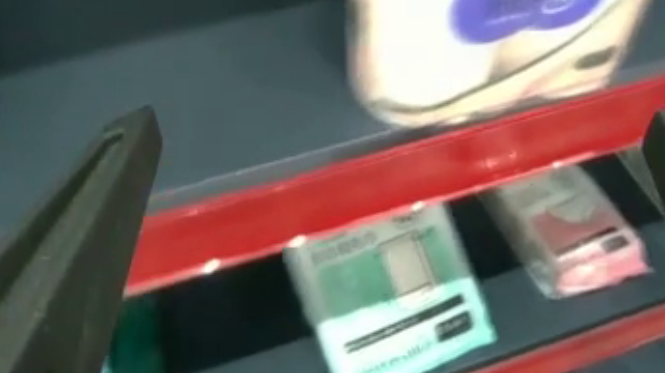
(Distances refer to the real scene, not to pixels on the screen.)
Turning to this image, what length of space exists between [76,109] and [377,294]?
0.38 meters

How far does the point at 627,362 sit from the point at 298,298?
66.4 cm

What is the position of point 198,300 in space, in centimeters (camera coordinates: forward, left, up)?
(71.5, 14.8, -12.7)

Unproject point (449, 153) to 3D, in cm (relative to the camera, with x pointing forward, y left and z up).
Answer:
(35.1, -6.6, 1.8)

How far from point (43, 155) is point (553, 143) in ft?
0.95

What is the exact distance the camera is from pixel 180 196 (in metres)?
0.33

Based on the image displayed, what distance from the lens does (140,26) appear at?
1.360 feet

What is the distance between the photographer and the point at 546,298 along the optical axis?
730 mm

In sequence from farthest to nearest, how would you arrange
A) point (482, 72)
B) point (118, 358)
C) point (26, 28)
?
point (118, 358) > point (26, 28) > point (482, 72)

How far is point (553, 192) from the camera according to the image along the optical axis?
0.77m

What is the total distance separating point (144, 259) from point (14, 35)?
0.19m

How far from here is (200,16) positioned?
41.7 cm

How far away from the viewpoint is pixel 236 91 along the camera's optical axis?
37.4cm

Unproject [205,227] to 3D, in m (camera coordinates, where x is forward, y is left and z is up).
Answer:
(0.334, 0.065, -0.021)

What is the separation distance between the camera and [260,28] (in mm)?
408

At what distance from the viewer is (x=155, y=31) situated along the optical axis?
1.349 feet

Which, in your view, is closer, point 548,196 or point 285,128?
point 285,128

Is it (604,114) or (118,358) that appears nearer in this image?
(604,114)

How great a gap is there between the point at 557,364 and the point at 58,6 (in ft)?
2.00

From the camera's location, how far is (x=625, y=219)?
800mm

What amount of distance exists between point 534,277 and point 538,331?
66 millimetres

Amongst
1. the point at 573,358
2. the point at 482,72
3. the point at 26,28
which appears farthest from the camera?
the point at 573,358

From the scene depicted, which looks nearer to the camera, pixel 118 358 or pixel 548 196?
pixel 118 358
